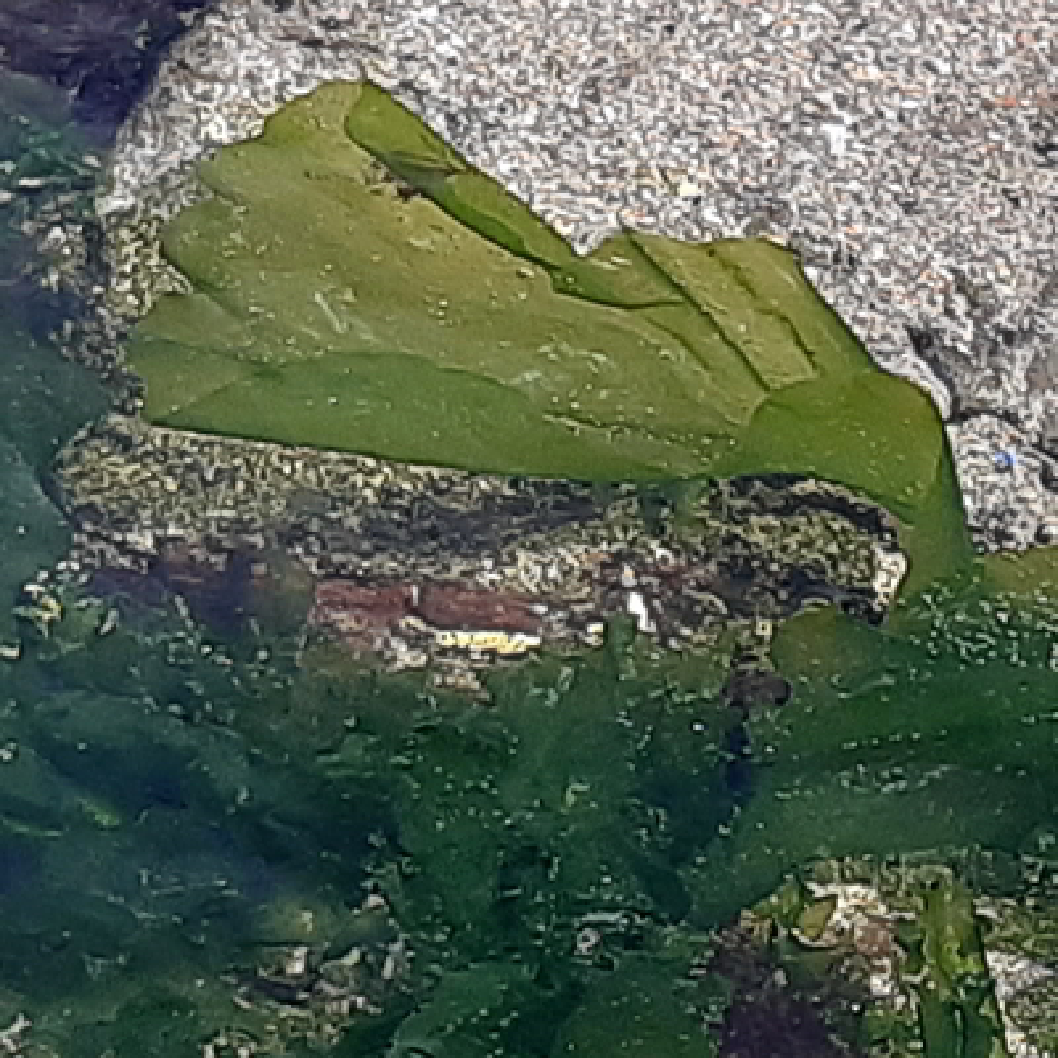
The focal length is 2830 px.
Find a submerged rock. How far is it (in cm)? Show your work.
Position in the image: (464, 546)
Endpoints: (67, 506), (900, 577)
Apparent size = √((900 − 67)² + (577 − 506)²) = 836 px
Actual size ≈ 12.5 cm
Distance from the camera = focal length × actual size ÷ apparent size = 2830 × 12.5 ÷ 836 = 42.3 cm
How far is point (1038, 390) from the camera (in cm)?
44.1
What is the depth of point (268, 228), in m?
0.41
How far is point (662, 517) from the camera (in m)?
0.42
